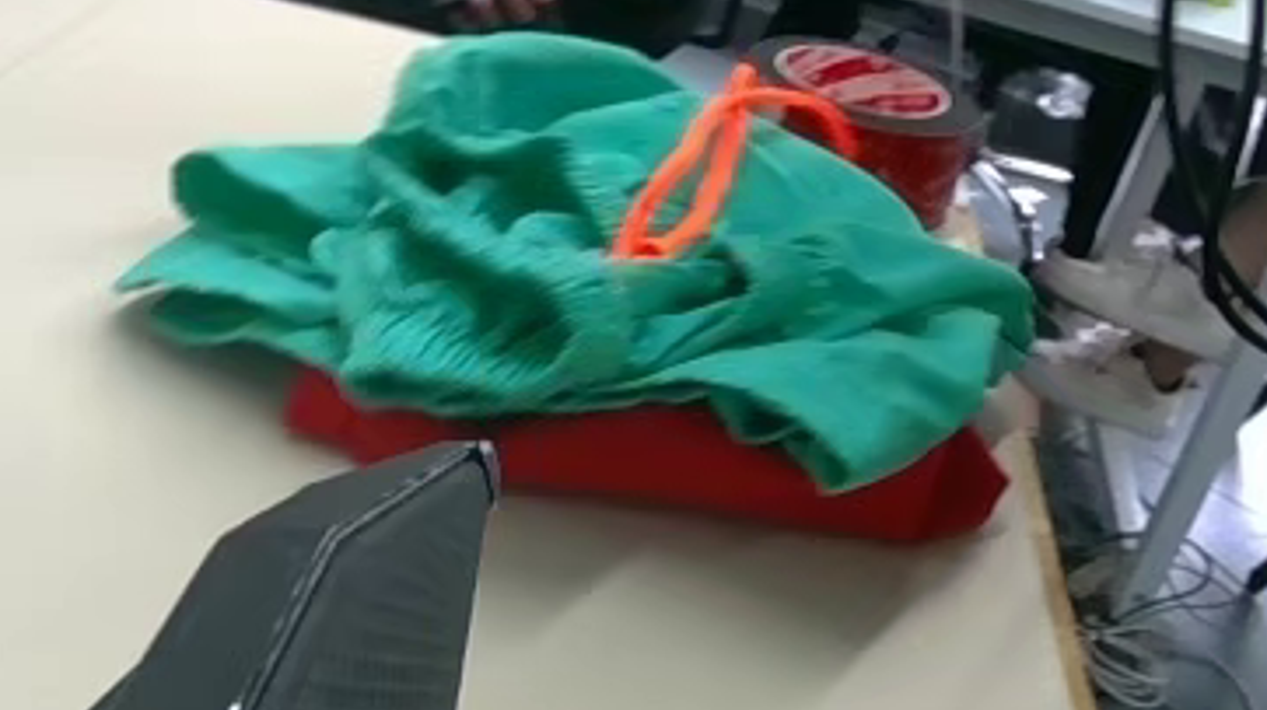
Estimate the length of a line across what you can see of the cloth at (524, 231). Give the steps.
Actual size ≈ 26.0 cm
Opposite edges: (176, 168), (1030, 324)
Apparent size = √((1030 - 176)² + (324 - 168)²) = 868 px
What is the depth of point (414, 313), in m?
0.353
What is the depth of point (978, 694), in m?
0.353
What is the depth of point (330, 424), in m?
0.361
